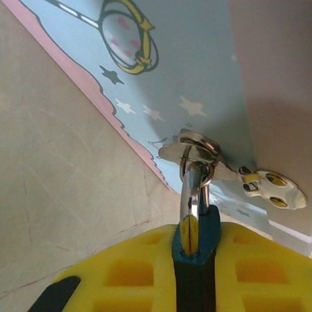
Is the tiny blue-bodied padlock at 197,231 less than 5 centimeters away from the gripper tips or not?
yes
